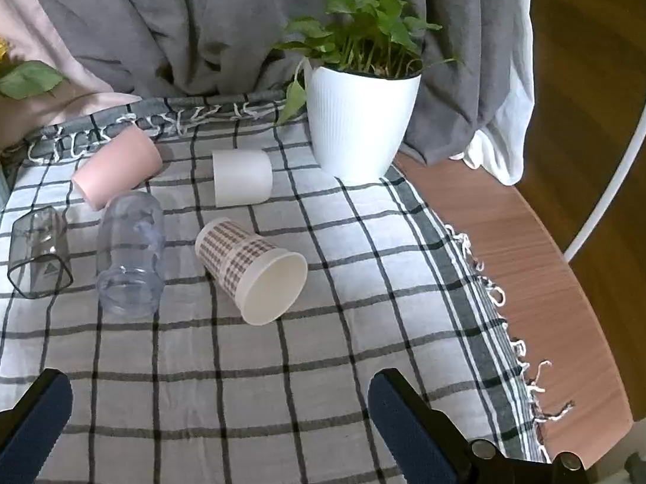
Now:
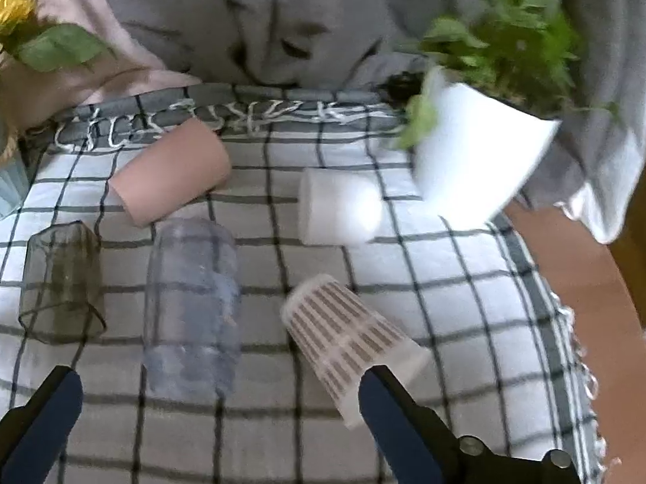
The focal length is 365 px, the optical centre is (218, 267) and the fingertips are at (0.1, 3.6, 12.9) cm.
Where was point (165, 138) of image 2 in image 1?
[111, 142]
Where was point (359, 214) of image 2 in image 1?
[256, 178]
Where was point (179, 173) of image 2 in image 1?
[123, 166]
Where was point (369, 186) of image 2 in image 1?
[264, 157]
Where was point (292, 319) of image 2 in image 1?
[201, 249]
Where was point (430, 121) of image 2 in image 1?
[300, 100]
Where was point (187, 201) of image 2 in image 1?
[131, 188]
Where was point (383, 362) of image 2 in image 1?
[260, 262]
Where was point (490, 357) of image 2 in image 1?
[381, 274]
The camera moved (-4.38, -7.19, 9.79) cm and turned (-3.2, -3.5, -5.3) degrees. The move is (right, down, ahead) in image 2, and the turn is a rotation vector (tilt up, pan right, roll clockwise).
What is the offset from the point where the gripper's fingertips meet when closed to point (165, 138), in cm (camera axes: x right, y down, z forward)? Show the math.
In image 1: (111, 142)
Lens distortion: too large to triangulate
Depth ≈ 33.5 cm
Right of the camera ≈ -5.2 cm
Down from the camera ≈ -12.5 cm
From the fingertips = (right, down, depth) - fingertips = (-5.2, -12.5, 33.5) - (0.1, 3.6, 12.9) = (-5.3, -16.1, 20.6) cm
Between the fingers? no
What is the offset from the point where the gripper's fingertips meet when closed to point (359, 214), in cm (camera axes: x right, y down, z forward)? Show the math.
In image 1: (256, 178)
Lens distortion: too large to triangulate
Depth ≈ 27.9 cm
Right of the camera ≈ 11.4 cm
Down from the camera ≈ -4.3 cm
From the fingertips = (right, down, depth) - fingertips = (11.4, -4.3, 27.9) - (0.1, 3.6, 12.9) = (11.3, -7.9, 15.0) cm
Between the fingers? no
